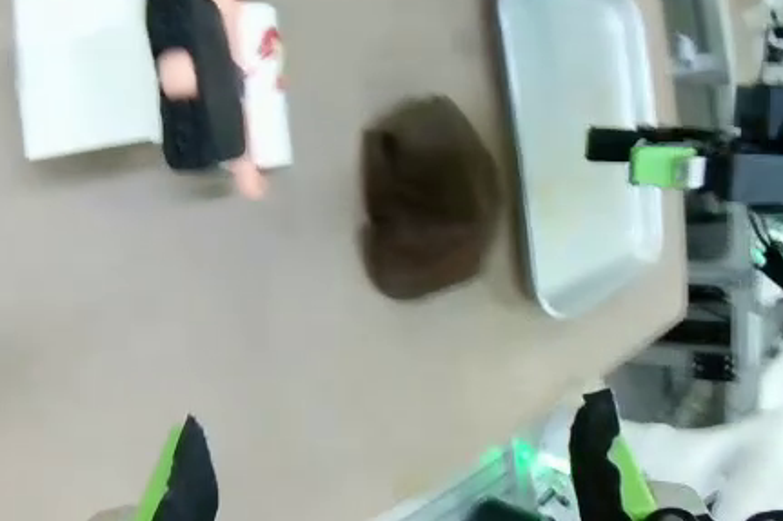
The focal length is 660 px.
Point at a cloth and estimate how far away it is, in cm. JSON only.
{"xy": [429, 196], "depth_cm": 51.1}
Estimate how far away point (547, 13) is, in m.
0.677
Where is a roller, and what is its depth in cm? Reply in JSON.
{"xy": [198, 78], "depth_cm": 26.1}
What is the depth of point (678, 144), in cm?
37.3
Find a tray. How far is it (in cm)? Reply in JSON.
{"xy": [555, 42], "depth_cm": 68.4}
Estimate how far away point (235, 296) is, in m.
0.446
